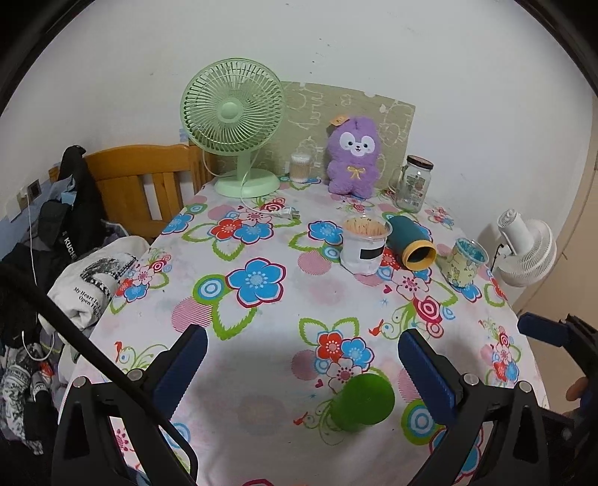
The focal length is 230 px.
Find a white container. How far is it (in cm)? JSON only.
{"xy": [362, 252], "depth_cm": 31.9}
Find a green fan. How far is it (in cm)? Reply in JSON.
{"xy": [233, 102], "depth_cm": 34.2}
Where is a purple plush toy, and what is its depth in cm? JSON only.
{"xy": [354, 145], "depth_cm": 51.3}
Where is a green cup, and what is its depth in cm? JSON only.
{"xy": [364, 402], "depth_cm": 16.3}
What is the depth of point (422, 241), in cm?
34.0
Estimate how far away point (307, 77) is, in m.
0.466
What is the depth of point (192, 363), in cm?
8.8
